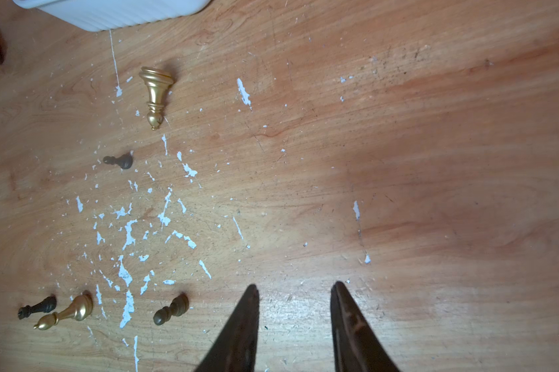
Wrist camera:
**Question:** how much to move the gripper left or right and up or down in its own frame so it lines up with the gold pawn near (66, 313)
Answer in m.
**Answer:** 0.250 m left / 0.150 m down

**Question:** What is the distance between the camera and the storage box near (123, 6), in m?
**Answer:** 0.218 m

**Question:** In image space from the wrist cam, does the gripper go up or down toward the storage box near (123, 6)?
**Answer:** up

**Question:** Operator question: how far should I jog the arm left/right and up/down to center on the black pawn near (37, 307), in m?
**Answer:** 0.311 m left / 0.170 m down

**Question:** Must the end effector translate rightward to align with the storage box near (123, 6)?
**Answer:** no

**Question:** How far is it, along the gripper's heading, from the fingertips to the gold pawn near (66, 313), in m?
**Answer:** 0.085 m

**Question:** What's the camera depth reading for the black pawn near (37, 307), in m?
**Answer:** 0.266 m

